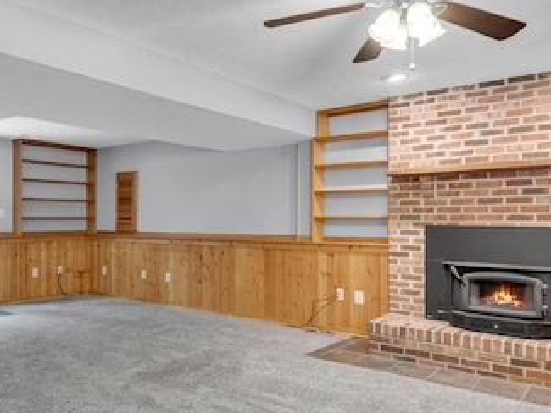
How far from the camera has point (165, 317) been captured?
5.89 m

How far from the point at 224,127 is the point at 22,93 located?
185 centimetres

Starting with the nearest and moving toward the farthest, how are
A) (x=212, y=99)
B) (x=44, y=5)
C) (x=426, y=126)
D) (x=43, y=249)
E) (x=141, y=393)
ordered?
(x=44, y=5)
(x=141, y=393)
(x=212, y=99)
(x=426, y=126)
(x=43, y=249)

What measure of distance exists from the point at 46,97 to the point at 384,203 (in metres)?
3.27

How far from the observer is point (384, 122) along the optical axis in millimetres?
5157

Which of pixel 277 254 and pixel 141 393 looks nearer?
pixel 141 393

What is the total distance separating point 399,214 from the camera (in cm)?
488

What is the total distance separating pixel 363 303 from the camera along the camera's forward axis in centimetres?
515

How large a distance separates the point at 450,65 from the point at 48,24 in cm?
285

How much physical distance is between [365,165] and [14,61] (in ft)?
11.4

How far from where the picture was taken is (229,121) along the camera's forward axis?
14.5 ft

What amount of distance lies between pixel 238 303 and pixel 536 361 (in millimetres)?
3334

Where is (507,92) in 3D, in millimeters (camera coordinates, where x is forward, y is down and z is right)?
(4360, -945, 1910)

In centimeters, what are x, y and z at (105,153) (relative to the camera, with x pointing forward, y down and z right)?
(808, -87, -280)

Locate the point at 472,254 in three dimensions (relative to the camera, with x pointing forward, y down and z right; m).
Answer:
(4.45, 0.42, 1.67)

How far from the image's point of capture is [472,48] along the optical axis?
357 centimetres

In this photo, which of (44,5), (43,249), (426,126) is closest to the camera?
(44,5)

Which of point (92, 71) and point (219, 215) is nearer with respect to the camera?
point (92, 71)

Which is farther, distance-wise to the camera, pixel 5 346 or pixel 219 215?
pixel 219 215

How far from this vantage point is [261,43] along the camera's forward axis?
10.9 feet

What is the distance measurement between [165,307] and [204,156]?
210 cm

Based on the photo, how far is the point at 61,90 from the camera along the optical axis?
3344 millimetres

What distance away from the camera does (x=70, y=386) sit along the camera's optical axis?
335 centimetres
